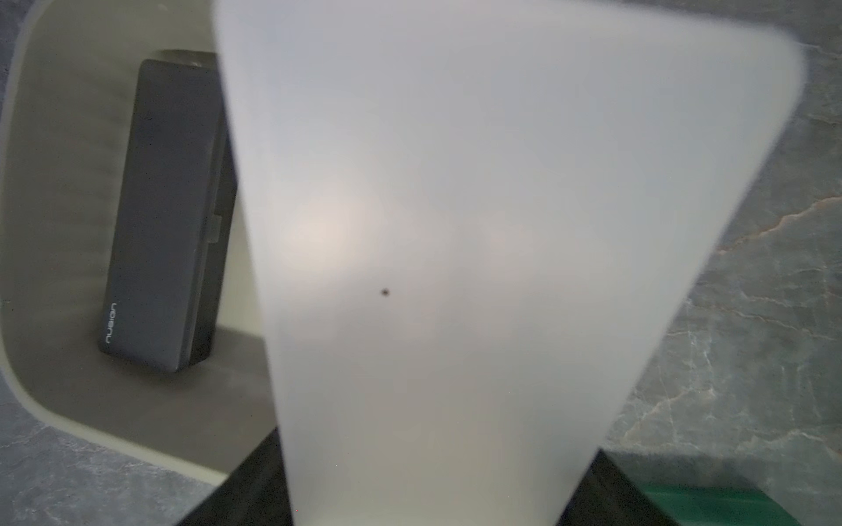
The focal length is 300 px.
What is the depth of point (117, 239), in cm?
19.7
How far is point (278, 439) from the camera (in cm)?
7.2
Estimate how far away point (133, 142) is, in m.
0.20
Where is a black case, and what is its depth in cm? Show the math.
Position in the image: (180, 187)
Edge pixels: (151, 366), (196, 67)
Size in pixels = sqrt((196 - 151)**2 + (366 - 67)**2) = 302 px
Physical size ~ 18.3 cm
Depth = focal length * physical size / size in pixels = 300 * 18.3 / 302 = 18.2 cm
